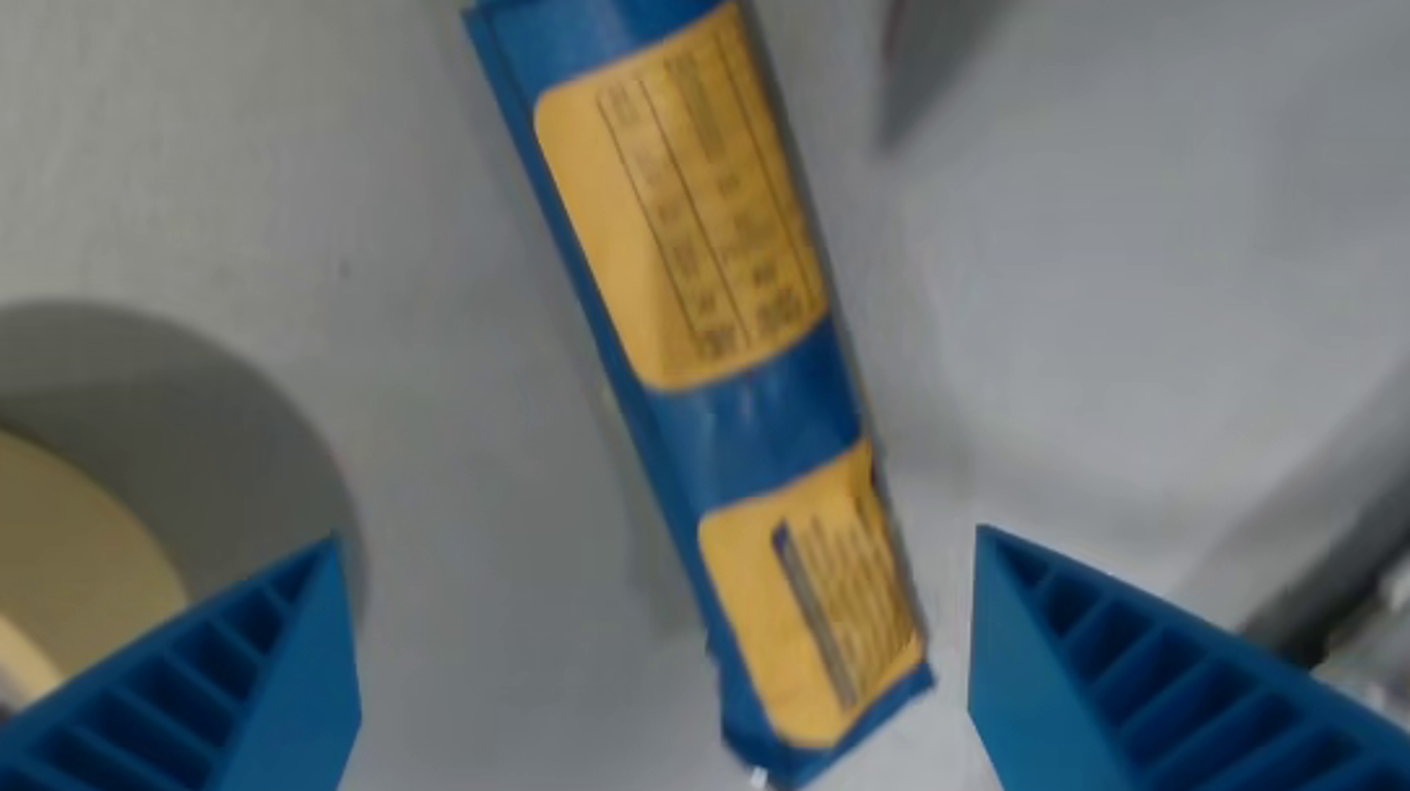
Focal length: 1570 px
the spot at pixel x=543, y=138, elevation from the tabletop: 2.3 centimetres
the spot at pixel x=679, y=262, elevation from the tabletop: 2.9 centimetres
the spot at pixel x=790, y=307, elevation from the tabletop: 2.7 centimetres
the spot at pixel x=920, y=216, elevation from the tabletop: 0.0 centimetres
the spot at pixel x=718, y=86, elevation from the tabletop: 2.8 centimetres
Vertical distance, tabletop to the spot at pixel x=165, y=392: 0.0 centimetres
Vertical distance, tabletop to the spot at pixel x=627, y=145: 2.9 centimetres
